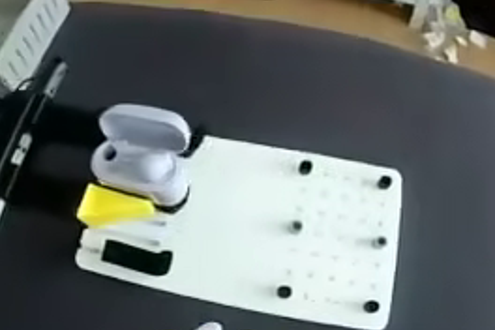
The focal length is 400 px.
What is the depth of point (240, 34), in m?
0.456
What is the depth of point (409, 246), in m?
0.350
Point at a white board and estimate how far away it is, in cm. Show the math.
Location: (237, 248)
Opposite edges: (230, 305), (257, 144)
Size in the image = sqrt((257 - 230)^2 + (305 - 144)^2) = 163 px
True size: about 15.8 cm
Distance = focal length * true size / size in the image = 400 * 15.8 / 163 = 38.8 cm
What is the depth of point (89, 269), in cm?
36.2
